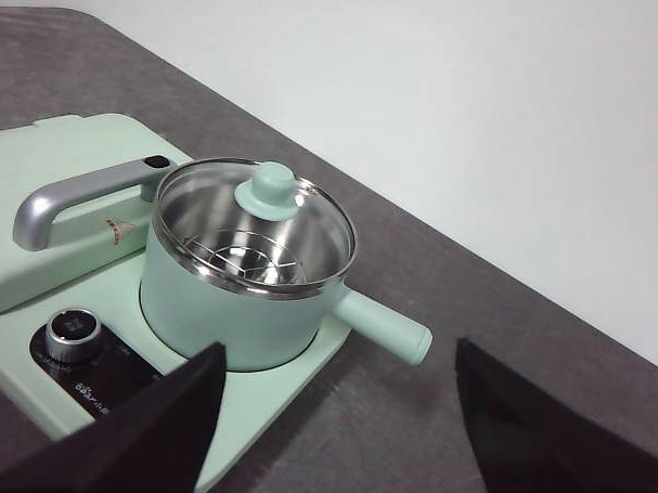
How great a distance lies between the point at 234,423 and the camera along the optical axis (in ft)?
1.118

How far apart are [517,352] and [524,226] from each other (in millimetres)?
201

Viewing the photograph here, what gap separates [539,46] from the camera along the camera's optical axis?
0.619 meters

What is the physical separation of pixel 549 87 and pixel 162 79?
61.5 cm

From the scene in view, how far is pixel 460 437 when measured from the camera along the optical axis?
0.469 meters

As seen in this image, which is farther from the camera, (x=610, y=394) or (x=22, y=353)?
(x=610, y=394)

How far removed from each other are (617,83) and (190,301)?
569 millimetres

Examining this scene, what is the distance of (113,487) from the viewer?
75mm

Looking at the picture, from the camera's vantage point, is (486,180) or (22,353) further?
(486,180)

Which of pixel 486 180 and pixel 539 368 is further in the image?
pixel 486 180

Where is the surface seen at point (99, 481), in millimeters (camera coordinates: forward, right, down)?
(71, -33, 33)

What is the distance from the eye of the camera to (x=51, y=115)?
648 mm

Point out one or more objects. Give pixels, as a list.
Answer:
- wire rack [246,258]

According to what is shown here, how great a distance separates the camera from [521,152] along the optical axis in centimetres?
67.3

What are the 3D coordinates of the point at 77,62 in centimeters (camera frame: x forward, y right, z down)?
(78.7, -40.0, -29.4)

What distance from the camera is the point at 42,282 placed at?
359 millimetres

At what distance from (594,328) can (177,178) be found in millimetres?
615

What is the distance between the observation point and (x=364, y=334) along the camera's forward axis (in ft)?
1.261
